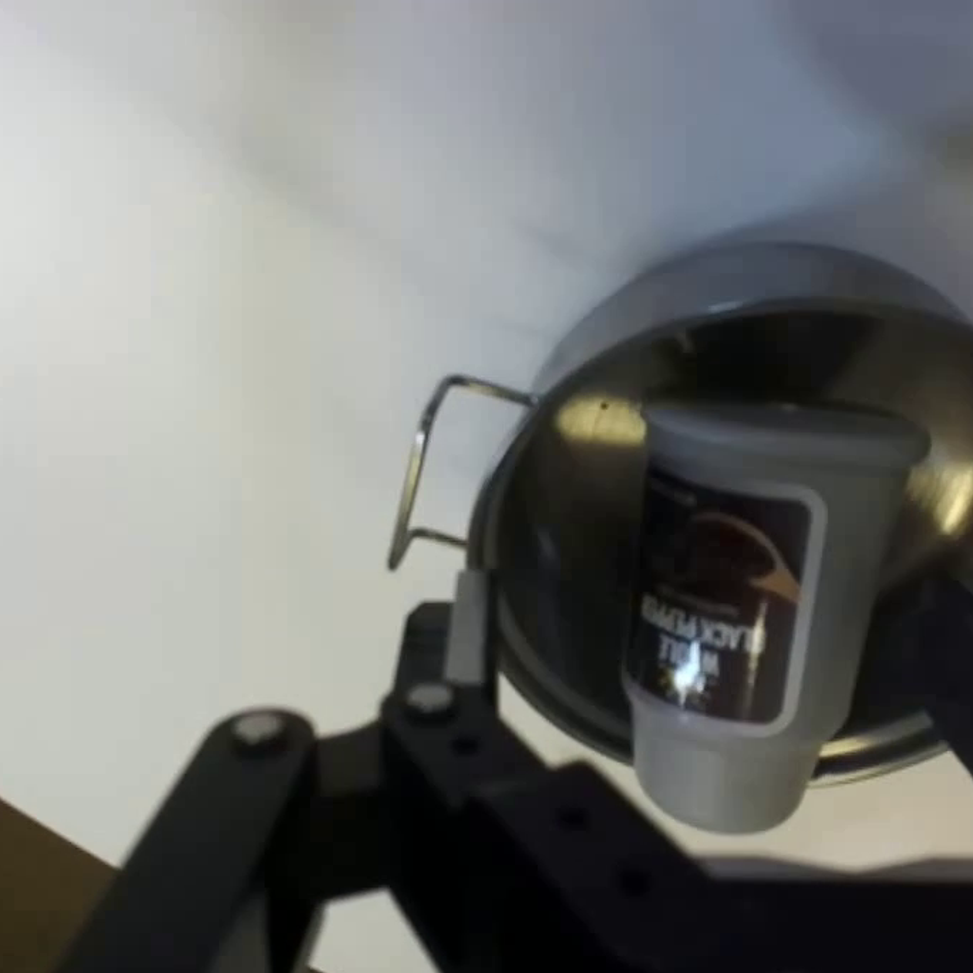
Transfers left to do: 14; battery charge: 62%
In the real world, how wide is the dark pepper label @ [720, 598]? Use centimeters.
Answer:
2.6 centimeters
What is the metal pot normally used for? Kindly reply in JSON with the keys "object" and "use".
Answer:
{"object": "metal pot", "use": "cooking food"}
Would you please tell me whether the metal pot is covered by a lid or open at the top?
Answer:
The metal pot is open at the top.
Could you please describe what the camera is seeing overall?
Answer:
A plastic container with a dark label is in or just above a shiny metal pot that has a wire handle. The pot rests on a pale surface, and the black parts of a gripper reach in from the bottom and right of the view.
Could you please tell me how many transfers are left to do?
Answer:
14 transfers
